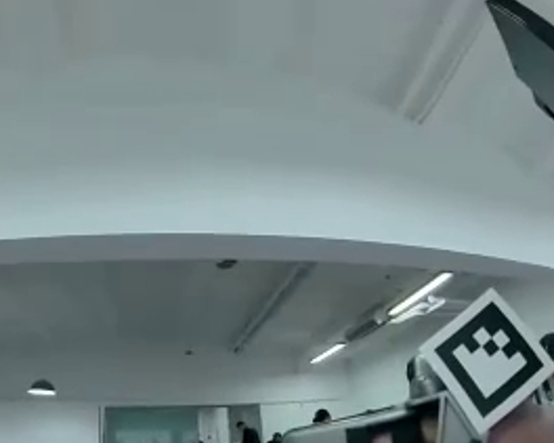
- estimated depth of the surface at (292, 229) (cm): 159
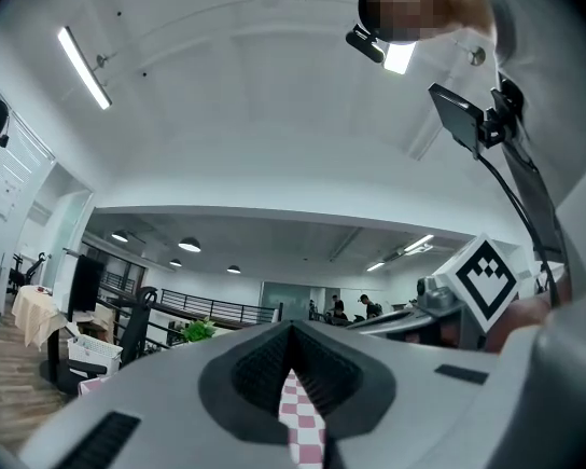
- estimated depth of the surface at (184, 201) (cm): 177
